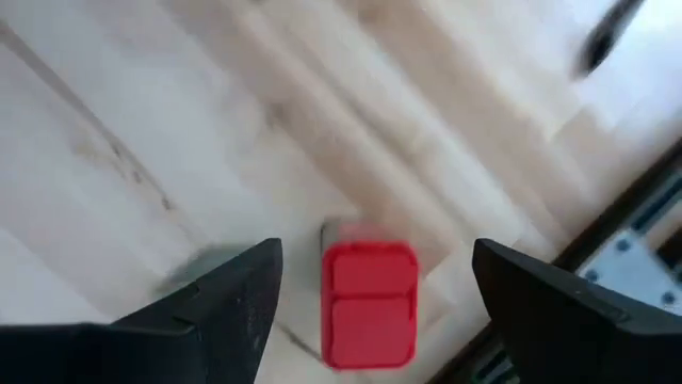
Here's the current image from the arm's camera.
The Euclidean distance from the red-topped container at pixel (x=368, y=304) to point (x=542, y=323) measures 10 cm.
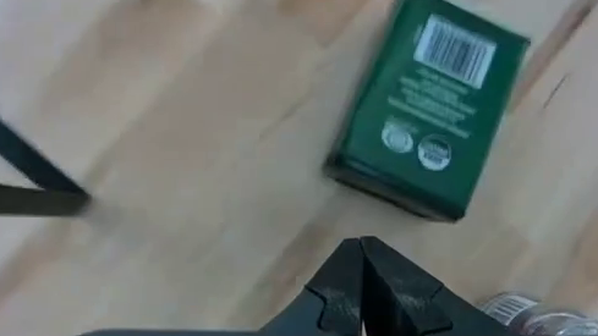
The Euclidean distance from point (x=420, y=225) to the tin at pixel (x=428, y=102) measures 6 cm.
